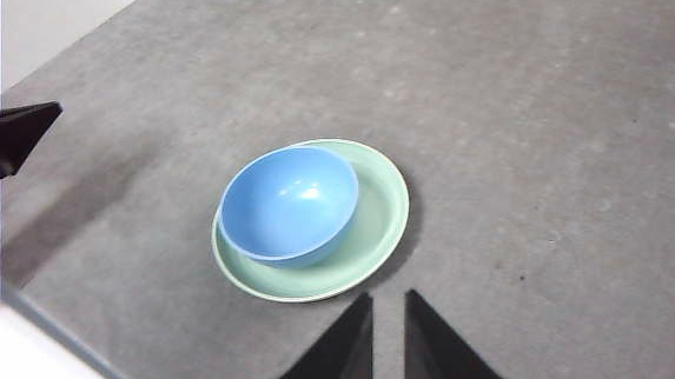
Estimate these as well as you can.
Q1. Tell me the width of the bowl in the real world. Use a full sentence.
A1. The bowl is approximately 5.1 inches in width.

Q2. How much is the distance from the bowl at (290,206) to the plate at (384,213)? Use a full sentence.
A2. The estimated distance from the plate to the bowl is 3.9 inches.

